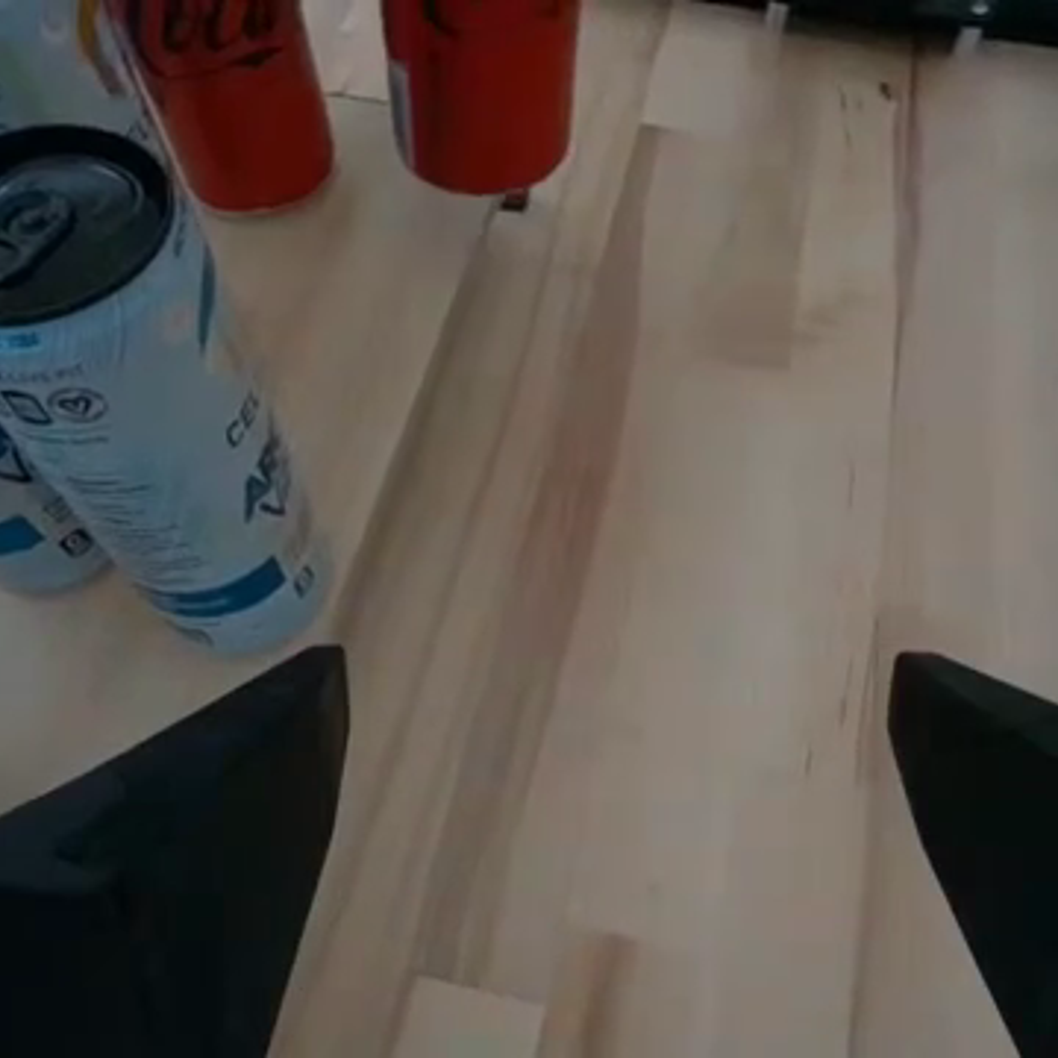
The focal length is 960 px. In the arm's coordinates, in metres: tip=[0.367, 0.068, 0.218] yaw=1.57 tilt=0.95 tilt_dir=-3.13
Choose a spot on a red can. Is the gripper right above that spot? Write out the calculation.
Red can: pixel (483, 54)
Where the gripper would land: (606, 1008)
Error right in the image ≈ -0.035 m
Error up in the image ≈ 0.256 m
Image right, in the arm's axes = (cos(yaw), sin(yaw)) = (cos(1.57), sin(1.57)) = (0.001, 1.000)
Image up, in the arm's axes = (-sin(yaw), cos(yaw)) = (-1.000, 0.001)
Move = error right × image right + error up × image up = -0.035 × (0.001, 1.000) + 0.256 × (-1.000, 0.001) = (-0.256, -0.035) m
Goal = tip + move = (0.367, 0.068) + (-0.256, -0.035) = (0.111, 0.033) m
Length of the move = √((-0.256)² + (-0.035)²) = 0.258 m
Lined up (within 0.02 m)? 0.258 ≥ 0.02, so no
